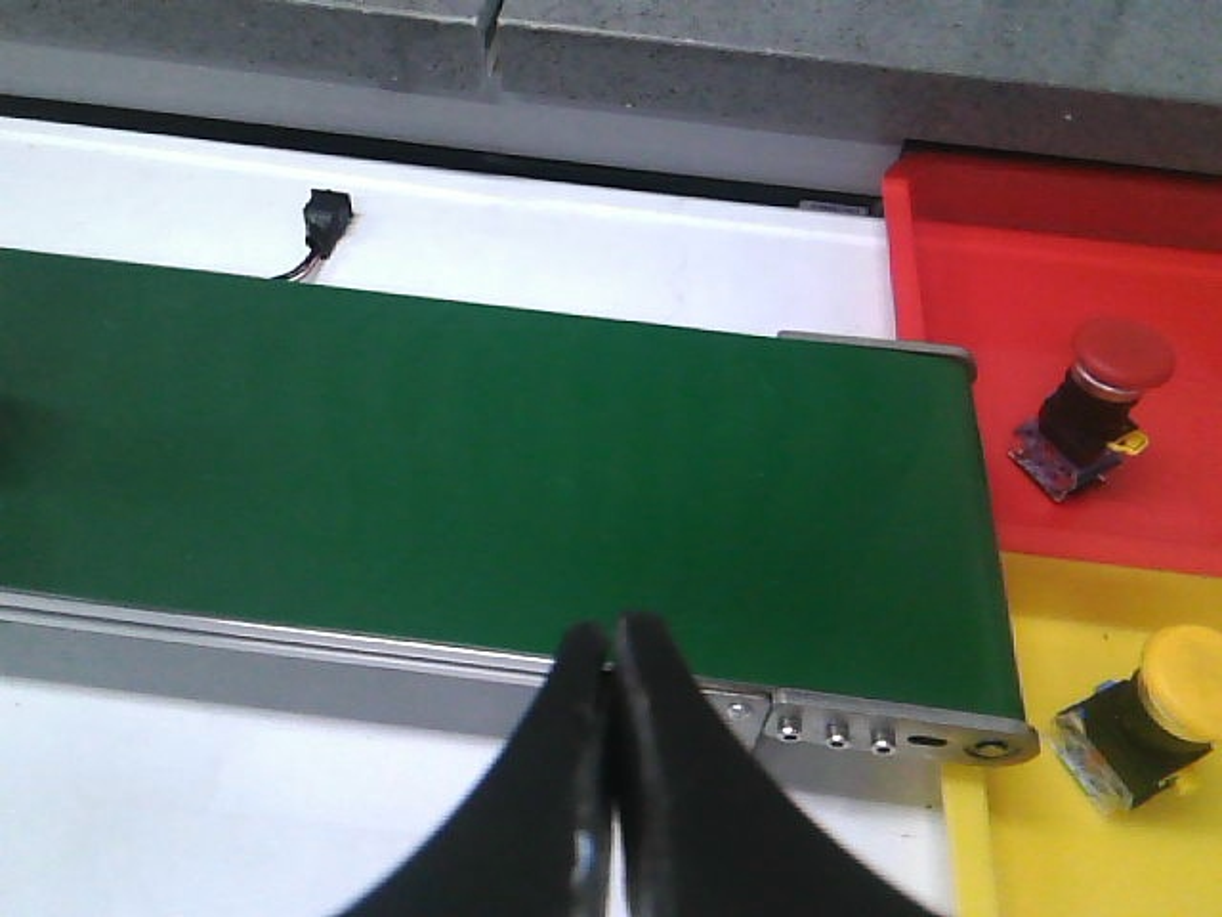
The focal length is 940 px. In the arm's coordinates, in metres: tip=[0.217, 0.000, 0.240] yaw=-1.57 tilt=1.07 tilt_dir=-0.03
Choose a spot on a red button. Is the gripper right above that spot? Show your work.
Red button: at (1087, 405)
Going straight down, the gripper lands: below the image
Offset right in the image ≈ 0.195 m
Offset up in the image ≈ 0.203 m
Image right, in the arm's axes = (cos(yaw), sin(yaw)) = (cos(-1.57), sin(-1.57)) = (0.001, -1.000)
Image up, in the arm's axes = (-sin(yaw), cos(yaw)) = (1.000, 0.001)
Move = offset right × image right + offset up × image up = 0.195 × (0.001, -1.000) + 0.203 × (1.000, 0.001) = (0.203, -0.195) m
Goal = tip + move = (0.217, 0.000) + (0.203, -0.195) = (0.420, -0.195) m
Distance to move = √(0.203² + (-0.195)²) = 0.281 m
Lined up (within 0.02 m)? 0.281 ≥ 0.02, so no
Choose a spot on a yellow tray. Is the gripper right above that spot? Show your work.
Yellow tray: at (1068, 841)
Going straight down, the gripper lands: below the image
Offset right in the image ≈ 0.162 m
Offset up in the image ≈ 0.054 m
Image right, in the arm's axes = (cos(yaw), sin(yaw)) = (cos(-1.57), sin(-1.57)) = (0.001, -1.000)
Image up, in the arm's axes = (-sin(yaw), cos(yaw)) = (1.000, 0.001)
Move = offset right × image right + offset up × image up = 0.162 × (0.001, -1.000) + 0.054 × (1.000, 0.001) = (0.054, -0.162) m
Goal = tip + move = (0.217, 0.000) + (0.054, -0.162) = (0.271, -0.162) m
Distance to move = √(0.054² + (-0.162)²) = 0.171 m
Lined up (within 0.02 m)? 0.171 ≥ 0.02, so no
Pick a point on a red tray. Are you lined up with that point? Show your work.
Red tray: at (995, 363)
Going straight down, the gripper lands: below the image
Offset right in the image ≈ 0.197 m
Offset up in the image ≈ 0.278 m
Image right, in the arm's axes = (cos(yaw), sin(yaw)) = (cos(-1.57), sin(-1.57)) = (0.001, -1.000)
Image up, in the arm's axes = (-sin(yaw), cos(yaw)) = (1.000, 0.001)
Move = offset right × image right + offset up × image up = 0.197 × (0.001, -1.000) + 0.278 × (1.000, 0.001) = (0.278, -0.197) m
Goal = tip + move = (0.217, 0.000) + (0.278, -0.197) = (0.495, -0.197) m
Distance to move = √(0.278² + (-0.197)²) = 0.341 m
Lined up (within 0.02 m)? 0.341 ≥ 0.02, so no
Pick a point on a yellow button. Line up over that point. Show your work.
Yellow button: at (1146, 728)
Going straight down, the gripper lands: below the image
Offset right in the image ≈ 0.173 m
Offset up in the image ≈ 0.073 m
Image right, in the arm's axes = (cos(yaw), sin(yaw)) = (cos(-1.57), sin(-1.57)) = (0.001, -1.000)
Image up, in the arm's axes = (-sin(yaw), cos(yaw)) = (1.000, 0.001)
Move = offset right × image right + offset up × image up = 0.173 × (0.001, -1.000) + 0.073 × (1.000, 0.001) = (0.073, -0.173) m
Goal = tip + move = (0.217, 0.000) + (0.073, -0.173) = (0.290, -0.173) m
Distance to move = √(0.073² + (-0.173)²) = 0.188 m
Lined up before moving (within 0.02 m)? 0.188 ≥ 0.02, so no
